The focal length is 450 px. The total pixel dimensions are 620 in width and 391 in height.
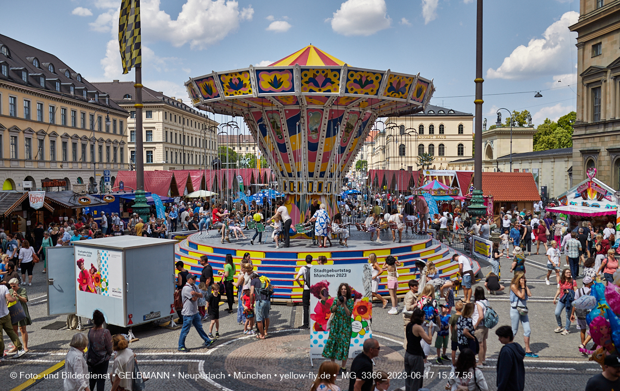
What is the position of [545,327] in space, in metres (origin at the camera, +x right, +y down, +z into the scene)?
(5.16, 2.90, 9.82)

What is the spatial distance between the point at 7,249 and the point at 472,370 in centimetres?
1506

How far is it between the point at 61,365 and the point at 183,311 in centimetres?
222

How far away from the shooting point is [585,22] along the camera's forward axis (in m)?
30.0

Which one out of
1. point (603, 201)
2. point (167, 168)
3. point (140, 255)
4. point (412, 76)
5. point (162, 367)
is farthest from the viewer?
point (167, 168)

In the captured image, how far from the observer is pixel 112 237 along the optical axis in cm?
1026

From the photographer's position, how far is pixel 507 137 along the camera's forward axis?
58250mm

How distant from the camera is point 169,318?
33.3 ft

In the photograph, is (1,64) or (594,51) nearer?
(594,51)

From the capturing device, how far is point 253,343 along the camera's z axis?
8.85m

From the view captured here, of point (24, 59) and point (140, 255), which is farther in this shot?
point (24, 59)

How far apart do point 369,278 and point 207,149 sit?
73842 mm

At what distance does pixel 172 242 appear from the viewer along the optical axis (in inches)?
380

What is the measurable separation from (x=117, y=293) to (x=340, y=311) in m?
4.63

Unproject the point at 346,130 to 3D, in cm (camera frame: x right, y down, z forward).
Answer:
(136, -243, 1683)

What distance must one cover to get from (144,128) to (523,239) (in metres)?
57.6

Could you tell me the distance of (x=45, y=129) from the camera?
4212 centimetres

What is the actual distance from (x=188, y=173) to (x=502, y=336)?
29877mm

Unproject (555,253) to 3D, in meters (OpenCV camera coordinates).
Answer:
(7.15, 1.68, 13.02)

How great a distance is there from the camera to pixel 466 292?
37.7ft

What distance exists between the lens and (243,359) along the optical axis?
8.03m

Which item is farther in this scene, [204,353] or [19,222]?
[19,222]

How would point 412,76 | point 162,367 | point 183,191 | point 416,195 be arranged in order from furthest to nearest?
point 183,191
point 416,195
point 412,76
point 162,367
